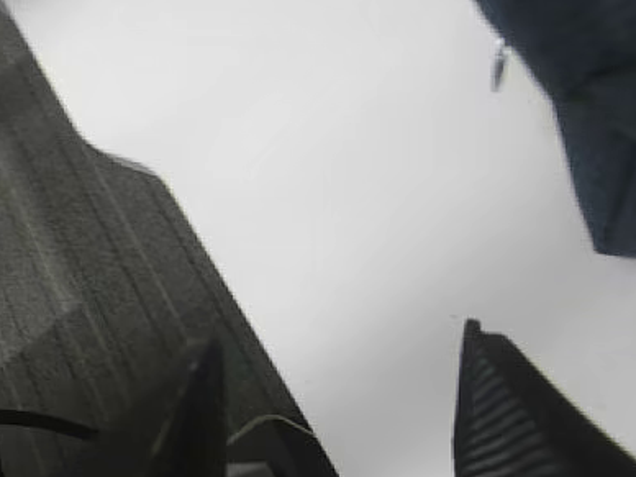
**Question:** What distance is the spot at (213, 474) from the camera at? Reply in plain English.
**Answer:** I'd say 0.110 m.

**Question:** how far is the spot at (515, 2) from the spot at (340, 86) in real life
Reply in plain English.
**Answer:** About 0.215 m, straight-line.

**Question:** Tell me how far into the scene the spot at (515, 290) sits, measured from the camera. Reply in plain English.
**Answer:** Close to 0.312 m.

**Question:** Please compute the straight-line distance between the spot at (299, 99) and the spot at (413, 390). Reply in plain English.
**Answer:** 0.153 m

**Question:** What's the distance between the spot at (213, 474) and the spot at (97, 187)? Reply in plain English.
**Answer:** About 1.519 m apart.

